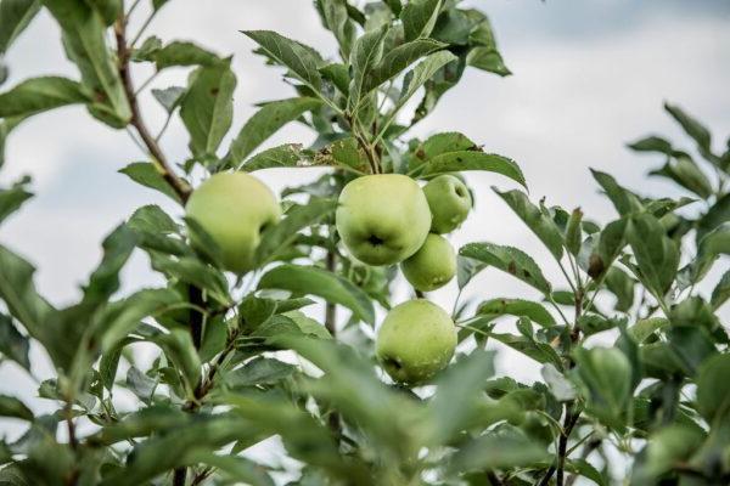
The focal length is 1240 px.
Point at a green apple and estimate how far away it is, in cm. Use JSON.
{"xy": [234, 215], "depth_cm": 88.2}
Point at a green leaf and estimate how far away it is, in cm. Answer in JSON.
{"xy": [320, 287], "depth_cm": 89.1}
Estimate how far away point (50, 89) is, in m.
0.868
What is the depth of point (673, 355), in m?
0.848
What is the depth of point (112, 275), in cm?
83.5
